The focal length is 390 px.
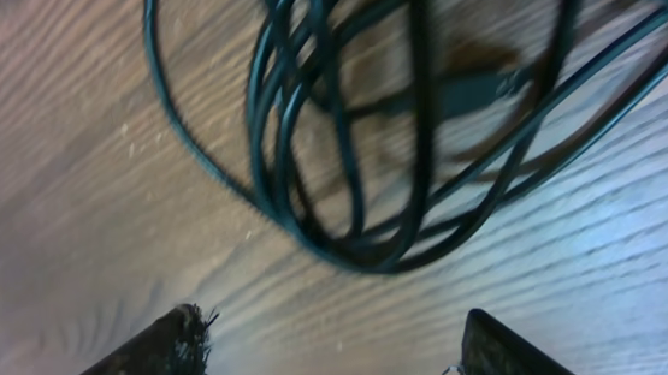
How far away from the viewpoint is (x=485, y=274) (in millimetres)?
172

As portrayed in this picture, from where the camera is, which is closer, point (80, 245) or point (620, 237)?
point (620, 237)

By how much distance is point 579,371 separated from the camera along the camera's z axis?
7.15 inches

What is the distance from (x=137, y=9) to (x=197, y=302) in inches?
6.58

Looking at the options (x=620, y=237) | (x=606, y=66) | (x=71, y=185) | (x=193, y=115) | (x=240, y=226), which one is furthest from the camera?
(x=71, y=185)

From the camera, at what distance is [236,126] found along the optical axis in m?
0.175

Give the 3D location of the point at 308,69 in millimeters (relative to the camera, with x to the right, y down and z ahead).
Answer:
(-9, -44, 146)

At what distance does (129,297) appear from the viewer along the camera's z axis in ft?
0.865

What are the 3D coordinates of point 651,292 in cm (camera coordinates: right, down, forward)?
(12.7, 4.2, 15.3)

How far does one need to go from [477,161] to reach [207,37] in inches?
4.69

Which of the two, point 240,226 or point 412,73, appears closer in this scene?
point 412,73

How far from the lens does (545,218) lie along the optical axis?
152 millimetres

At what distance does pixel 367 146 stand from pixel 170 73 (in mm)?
93

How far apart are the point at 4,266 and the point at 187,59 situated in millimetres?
252

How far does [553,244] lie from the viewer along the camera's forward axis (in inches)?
6.16

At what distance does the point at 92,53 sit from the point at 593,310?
0.252m

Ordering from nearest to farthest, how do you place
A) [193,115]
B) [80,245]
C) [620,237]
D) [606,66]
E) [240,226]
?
[606,66], [620,237], [193,115], [240,226], [80,245]

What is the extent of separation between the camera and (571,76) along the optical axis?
0.418ft

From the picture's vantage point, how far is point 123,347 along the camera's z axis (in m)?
0.071

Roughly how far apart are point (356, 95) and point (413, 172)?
3.9cm

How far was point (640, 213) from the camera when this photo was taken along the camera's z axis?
5.53 inches

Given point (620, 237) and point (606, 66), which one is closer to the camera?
point (606, 66)

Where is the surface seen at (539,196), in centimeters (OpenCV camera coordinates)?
(7.9, 0.3, 14.9)
